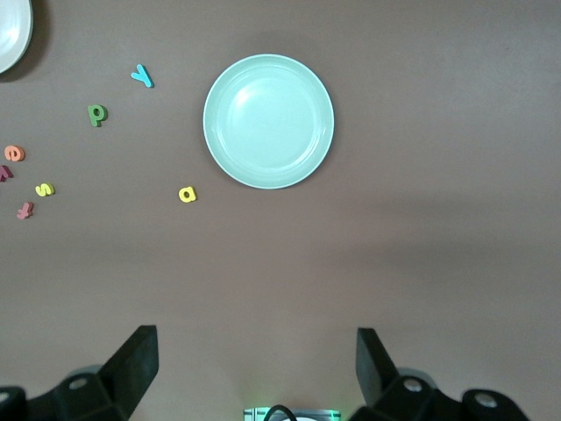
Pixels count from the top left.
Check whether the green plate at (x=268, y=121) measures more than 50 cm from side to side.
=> No
